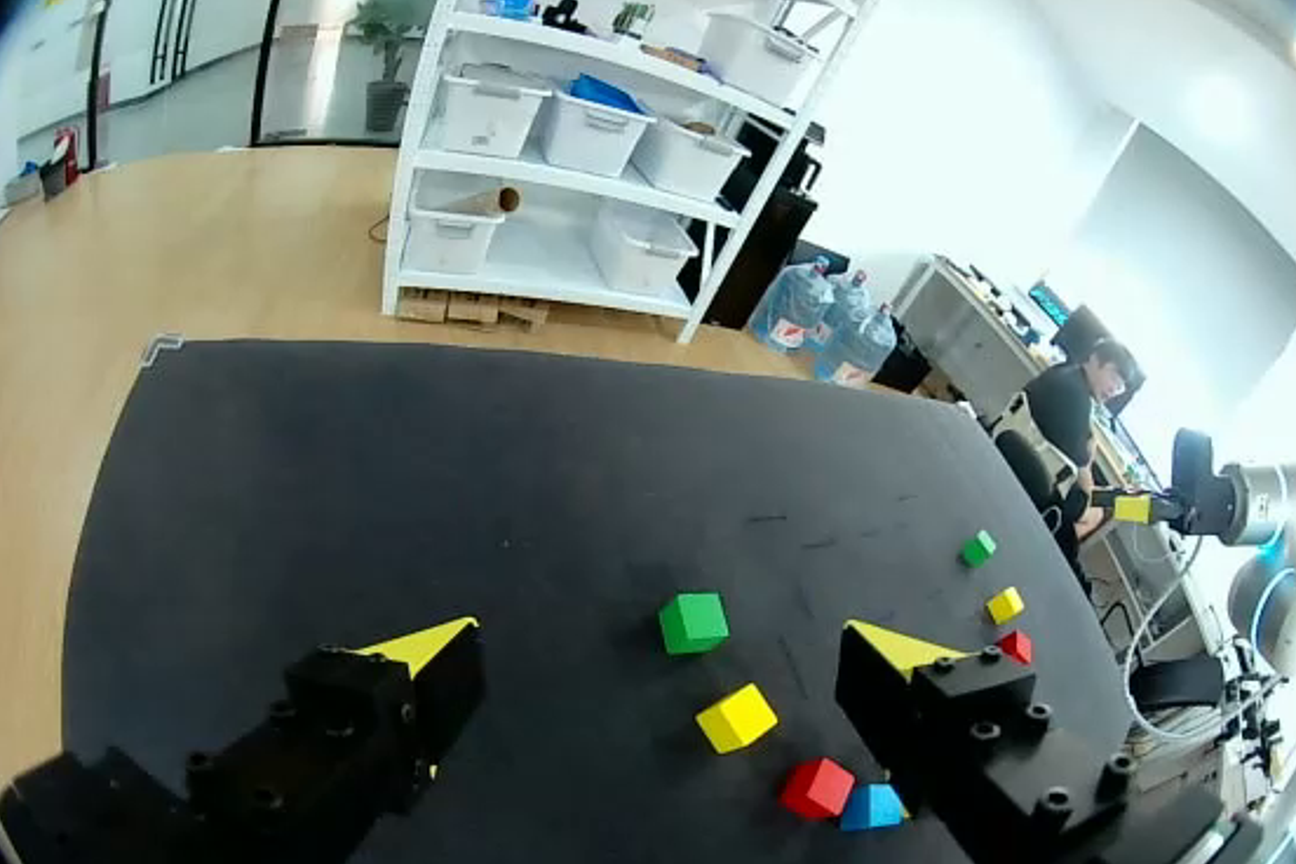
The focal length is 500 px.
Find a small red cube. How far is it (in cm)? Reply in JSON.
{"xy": [815, 790], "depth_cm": 23.1}
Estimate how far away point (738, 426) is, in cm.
47.8
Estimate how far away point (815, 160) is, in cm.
167.4
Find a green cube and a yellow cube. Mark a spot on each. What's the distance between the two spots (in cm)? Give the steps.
Green cube: pixel (696, 625), depth ≈ 28.4 cm
Yellow cube: pixel (738, 719), depth ≈ 24.9 cm
Offset in the image plane ≈ 5.3 cm
Depth offset = 28.4 - 24.9 = 3.5 cm
Distance = √(offset in the image plane² + depth offset²) = √(5.3² + 3.5²) = 6.4 cm
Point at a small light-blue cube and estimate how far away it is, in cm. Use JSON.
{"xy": [874, 806], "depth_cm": 23.1}
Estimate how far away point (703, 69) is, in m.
1.136
